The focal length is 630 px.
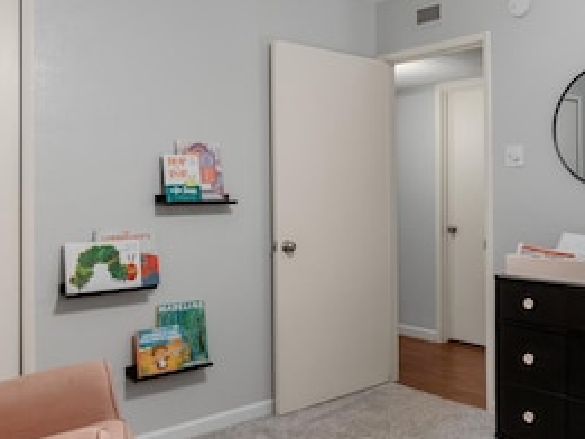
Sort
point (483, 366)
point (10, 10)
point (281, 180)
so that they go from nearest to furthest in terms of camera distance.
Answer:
point (10, 10) → point (281, 180) → point (483, 366)

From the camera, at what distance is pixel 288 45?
3407 millimetres

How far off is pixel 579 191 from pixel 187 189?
1.84 m

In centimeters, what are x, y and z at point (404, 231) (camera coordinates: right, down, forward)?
(96, 10, 521)

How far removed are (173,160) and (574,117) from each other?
1.89 meters

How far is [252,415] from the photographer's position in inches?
134

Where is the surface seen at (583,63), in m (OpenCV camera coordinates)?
(1.35, -0.72, 2.70)

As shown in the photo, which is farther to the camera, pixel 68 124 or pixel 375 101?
pixel 375 101

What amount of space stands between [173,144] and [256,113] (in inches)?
18.8

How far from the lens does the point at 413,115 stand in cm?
510

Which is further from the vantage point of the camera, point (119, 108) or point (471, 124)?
point (471, 124)

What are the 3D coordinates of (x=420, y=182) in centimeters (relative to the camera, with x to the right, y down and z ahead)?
(106, -30, 506)

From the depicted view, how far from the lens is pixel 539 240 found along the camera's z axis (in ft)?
9.64

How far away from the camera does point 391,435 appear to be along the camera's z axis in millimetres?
3029

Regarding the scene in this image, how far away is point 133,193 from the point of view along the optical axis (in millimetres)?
3053

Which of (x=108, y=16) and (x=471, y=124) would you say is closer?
(x=108, y=16)

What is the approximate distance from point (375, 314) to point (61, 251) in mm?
1741

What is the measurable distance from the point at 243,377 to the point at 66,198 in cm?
123

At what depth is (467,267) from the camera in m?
4.78

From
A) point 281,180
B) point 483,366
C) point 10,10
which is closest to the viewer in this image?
point 10,10

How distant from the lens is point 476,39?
10.4ft

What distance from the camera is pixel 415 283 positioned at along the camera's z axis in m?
5.13

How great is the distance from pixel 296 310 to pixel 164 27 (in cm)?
155
